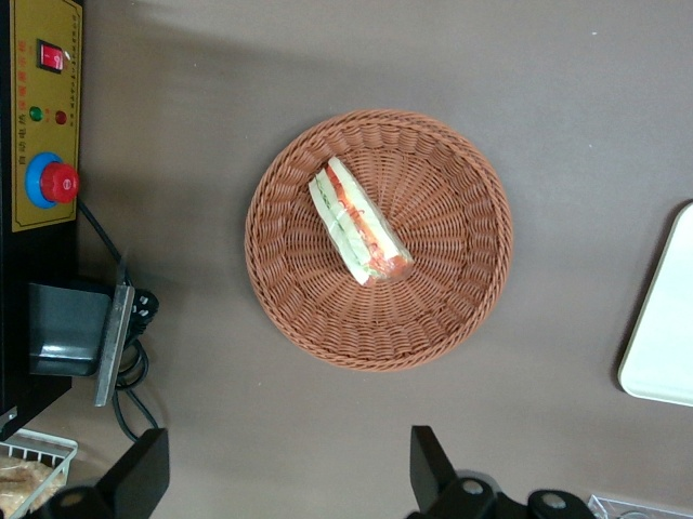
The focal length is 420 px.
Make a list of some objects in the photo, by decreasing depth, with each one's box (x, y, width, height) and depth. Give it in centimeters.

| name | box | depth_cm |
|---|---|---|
| white plastic basket | [0, 429, 78, 90] | 57.3 |
| white tray | [619, 203, 74, 202] | 55.1 |
| brown wicker basket | [245, 110, 267, 261] | 49.1 |
| wrapped sandwich | [309, 157, 104, 128] | 39.4 |

